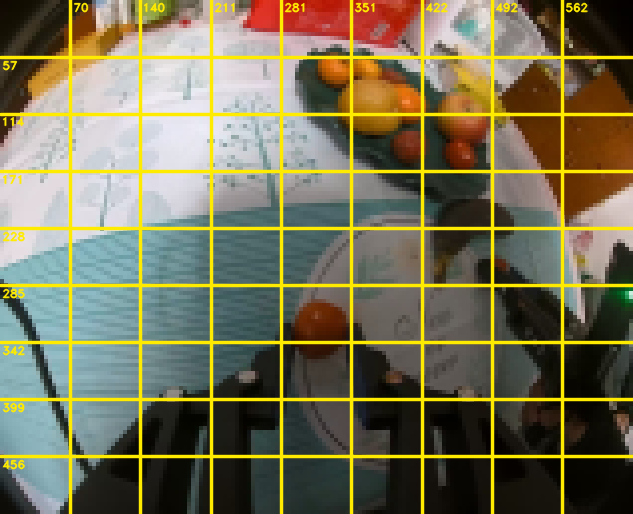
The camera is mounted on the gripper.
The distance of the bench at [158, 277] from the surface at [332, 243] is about 113 millimeters.
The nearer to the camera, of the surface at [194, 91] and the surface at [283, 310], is the surface at [283, 310].
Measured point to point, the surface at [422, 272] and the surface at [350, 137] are 117 millimeters apart.
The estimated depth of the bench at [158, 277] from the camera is 124 millimeters.
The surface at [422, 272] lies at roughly 175 millimeters from the camera.
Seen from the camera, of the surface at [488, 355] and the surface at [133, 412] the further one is the surface at [488, 355].
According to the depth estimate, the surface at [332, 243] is 160 millimeters from the camera.
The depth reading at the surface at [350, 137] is 164 millimeters.
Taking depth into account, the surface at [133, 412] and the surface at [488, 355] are 284 millimeters apart.
